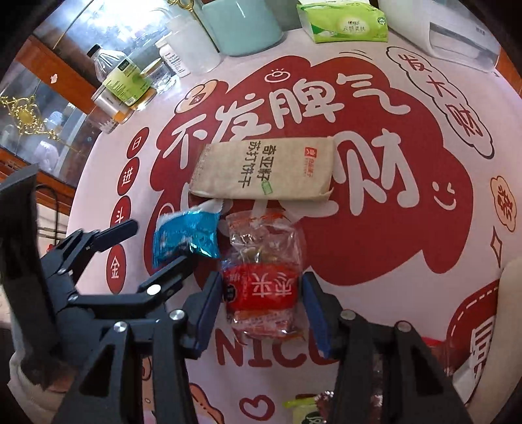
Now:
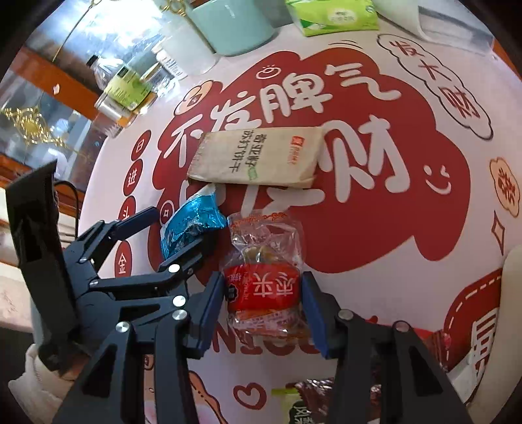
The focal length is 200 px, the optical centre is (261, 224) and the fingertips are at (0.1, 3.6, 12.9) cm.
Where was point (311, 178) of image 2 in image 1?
[329, 192]
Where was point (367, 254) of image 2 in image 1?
[377, 268]
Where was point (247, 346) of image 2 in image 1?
[255, 359]
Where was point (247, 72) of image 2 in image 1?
[255, 74]
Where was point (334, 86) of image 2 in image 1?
[346, 96]
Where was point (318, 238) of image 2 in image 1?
[331, 251]
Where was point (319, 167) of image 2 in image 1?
[334, 179]
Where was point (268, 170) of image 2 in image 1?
[282, 183]
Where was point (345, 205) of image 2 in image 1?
[359, 219]
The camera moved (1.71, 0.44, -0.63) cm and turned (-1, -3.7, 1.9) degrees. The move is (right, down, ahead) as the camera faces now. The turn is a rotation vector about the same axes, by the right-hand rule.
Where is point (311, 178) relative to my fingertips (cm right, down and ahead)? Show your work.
Same point in image 1: (329, 192)
Lens distortion: small
Corrected for the turn = (329, 192) rotated by (1, 3.7, -1.9) degrees = (343, 185)
Disparity in x = 343 - 311 = 32 px
Pixels from centre = 343 - 261 = 82 px
Depth = (focal length × move right - pixels from centre × move ahead) / disparity = (200 × 1.71 - 82 × (-0.63)) / 32 = (342 - (-51.66)) / 32 = 393.66 / 32 = 12.3 cm
Right of the camera = (x - centre x) × depth / focal length = (311 - 261) × 12.3 / 200 = 3.1 cm
Down from the camera = (y - centre y) × depth / focal length = (178 - 224) × 12.3 / 200 = -2.8 cm
From the fingertips = (right, down, depth) - fingertips = (3.1, -2.8, 12.3) - (0.1, 3.6, 12.9) = (3.0, -6.4, -0.6) cm
If I closed now, would that point be between the fingertips? no
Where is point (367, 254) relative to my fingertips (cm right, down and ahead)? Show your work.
Same point in image 1: (377, 268)
Lens distortion: too large to triangulate
Depth ≈ 11.3 cm
Right of the camera ≈ 6.7 cm
Down from the camera ≈ 1.9 cm
From the fingertips = (right, down, depth) - fingertips = (6.7, 1.9, 11.3) - (0.1, 3.6, 12.9) = (6.6, -1.7, -1.6) cm
If I closed now, would that point be between the fingertips? no
